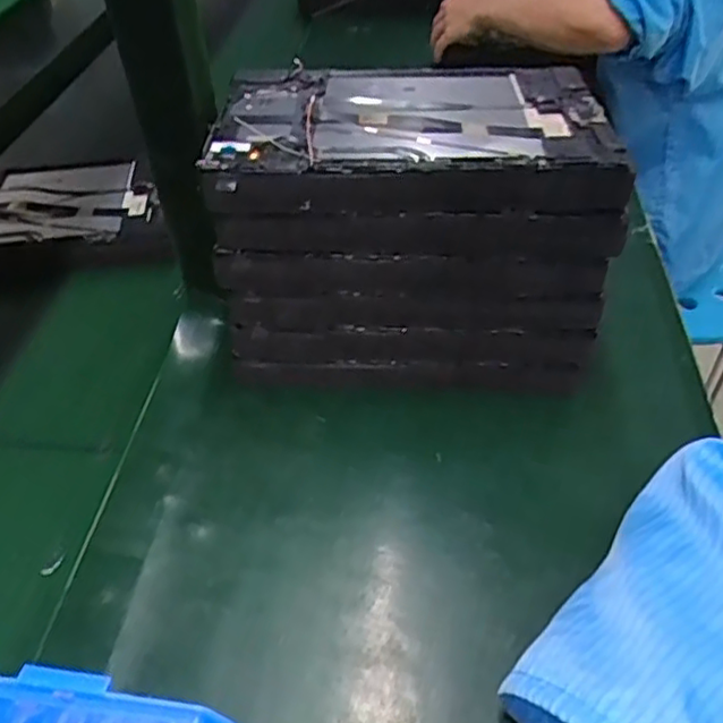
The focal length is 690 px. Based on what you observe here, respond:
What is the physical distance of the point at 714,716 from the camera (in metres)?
0.277

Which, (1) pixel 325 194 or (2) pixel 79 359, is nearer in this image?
(1) pixel 325 194

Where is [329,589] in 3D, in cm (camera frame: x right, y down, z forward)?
(-1.8, 12.8, 39.1)

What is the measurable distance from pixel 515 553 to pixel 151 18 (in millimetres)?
385

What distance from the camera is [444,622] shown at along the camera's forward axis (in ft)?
1.235

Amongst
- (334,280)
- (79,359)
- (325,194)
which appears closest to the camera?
(325,194)

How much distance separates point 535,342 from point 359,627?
0.213 m

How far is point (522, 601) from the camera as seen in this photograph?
0.381 metres

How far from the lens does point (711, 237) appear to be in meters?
0.862

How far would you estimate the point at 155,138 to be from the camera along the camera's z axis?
1.524 ft

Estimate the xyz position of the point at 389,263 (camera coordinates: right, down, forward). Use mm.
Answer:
(17, -61, 430)

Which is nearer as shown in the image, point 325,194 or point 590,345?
point 325,194

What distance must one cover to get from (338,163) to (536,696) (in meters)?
0.291

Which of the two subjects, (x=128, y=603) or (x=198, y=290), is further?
(x=198, y=290)

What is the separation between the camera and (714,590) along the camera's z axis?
319 millimetres

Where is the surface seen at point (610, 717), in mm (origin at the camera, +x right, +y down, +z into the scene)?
(100, 144, 280)

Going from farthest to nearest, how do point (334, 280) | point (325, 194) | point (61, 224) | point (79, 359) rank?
point (61, 224)
point (79, 359)
point (334, 280)
point (325, 194)

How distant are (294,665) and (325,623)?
0.027 meters

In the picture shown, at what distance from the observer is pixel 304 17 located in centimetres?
118.6

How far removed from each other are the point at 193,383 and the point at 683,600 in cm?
33.8

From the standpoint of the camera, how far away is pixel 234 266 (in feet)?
1.430

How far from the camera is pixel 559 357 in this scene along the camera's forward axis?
46.6cm

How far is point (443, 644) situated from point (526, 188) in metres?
0.255
